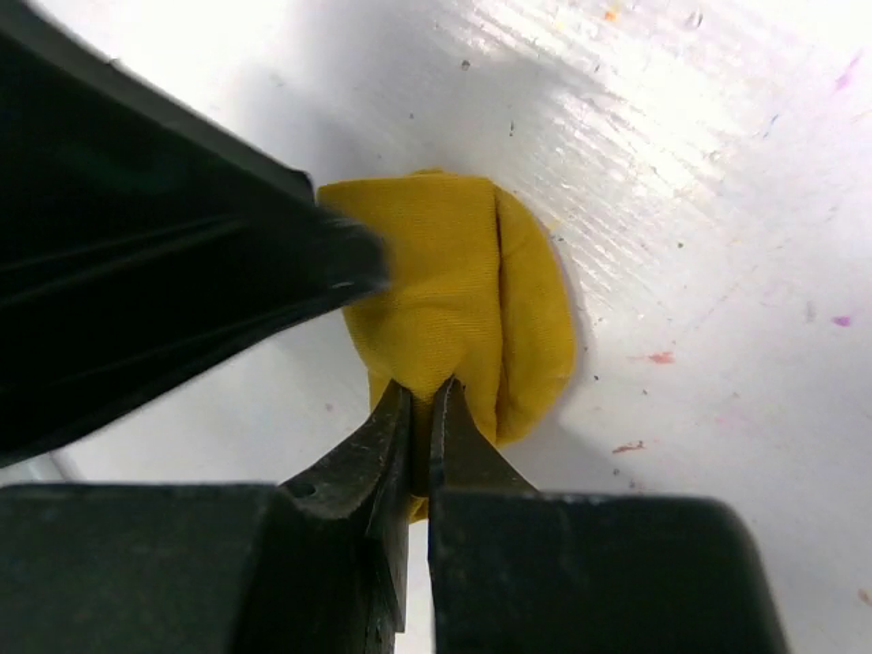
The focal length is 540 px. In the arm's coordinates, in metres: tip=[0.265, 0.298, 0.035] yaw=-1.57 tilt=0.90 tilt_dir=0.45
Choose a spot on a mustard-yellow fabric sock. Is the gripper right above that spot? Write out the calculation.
Mustard-yellow fabric sock: at (473, 309)
Going straight down, the gripper lands at: (469, 375)
Offset right in the picture ≈ 0.013 m
Offset up in the picture ≈ 0.023 m
Picture right, in the arm's axes = (cos(yaw), sin(yaw)) = (cos(-1.57), sin(-1.57)) = (0.001, -1.000)
Picture up, in the arm's axes = (-sin(yaw), cos(yaw)) = (1.000, 0.001)
Move = offset right × picture right + offset up × picture up = 0.013 × (0.001, -1.000) + 0.023 × (1.000, 0.001) = (0.023, -0.013) m
New position = tip + move = (0.265, 0.298) + (0.023, -0.013) = (0.288, 0.285) m
Length of the move = √(0.023² + (-0.013)²) = 0.026 m
Lined up (within 0.02 m)? 0.026 ≥ 0.02, so no
